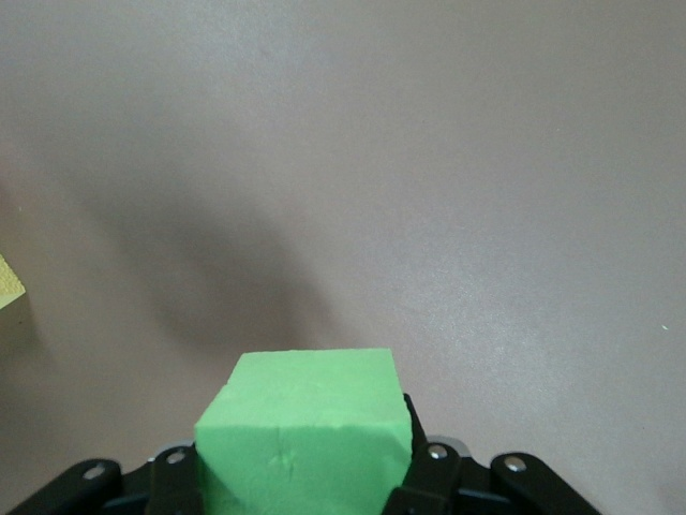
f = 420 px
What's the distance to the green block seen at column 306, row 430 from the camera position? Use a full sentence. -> The green block seen at column 306, row 430 is at a depth of 10.7 cm.
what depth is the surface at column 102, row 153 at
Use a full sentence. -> The distance between the lens and the surface at column 102, row 153 is 26.4 cm.
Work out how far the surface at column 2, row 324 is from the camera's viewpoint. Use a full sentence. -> The z-distance from the camera to the surface at column 2, row 324 is 26.7 cm.
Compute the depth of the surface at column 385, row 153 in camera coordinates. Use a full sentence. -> The distance between the lens and the surface at column 385, row 153 is 26.8 cm.
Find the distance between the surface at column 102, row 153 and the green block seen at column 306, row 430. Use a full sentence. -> The Euclidean distance from the surface at column 102, row 153 to the green block seen at column 306, row 430 measures 24.2 cm.
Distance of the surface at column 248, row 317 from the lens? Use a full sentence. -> The range from the camera to the surface at column 248, row 317 is 26.9 cm.
